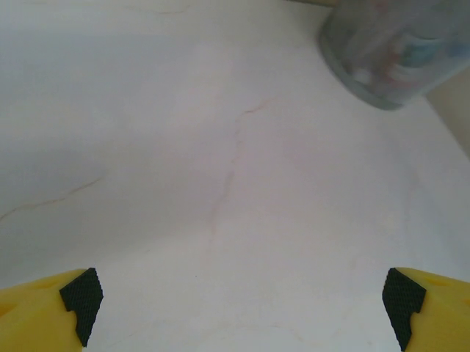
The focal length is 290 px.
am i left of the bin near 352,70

Yes

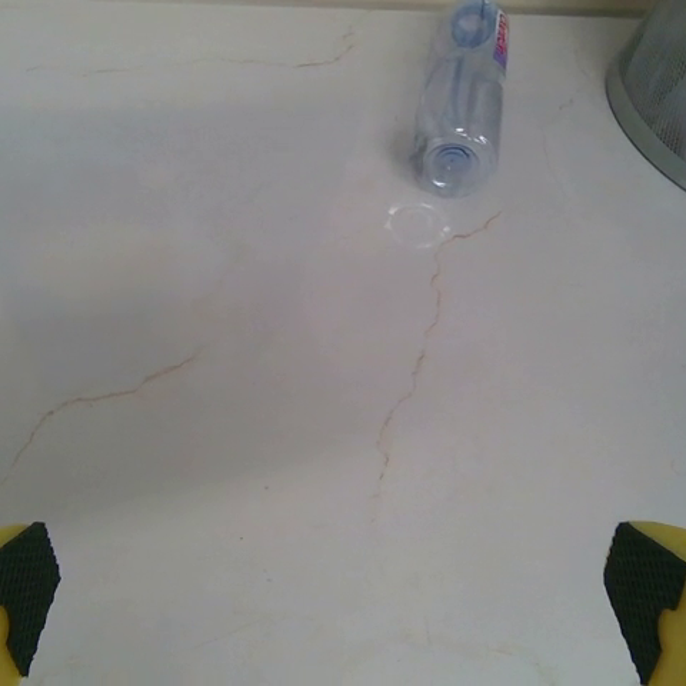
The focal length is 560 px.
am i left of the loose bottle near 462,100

Yes

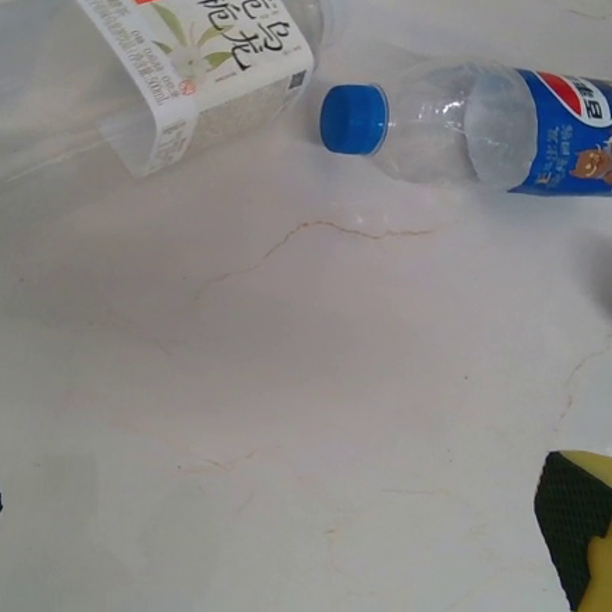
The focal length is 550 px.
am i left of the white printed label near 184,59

No

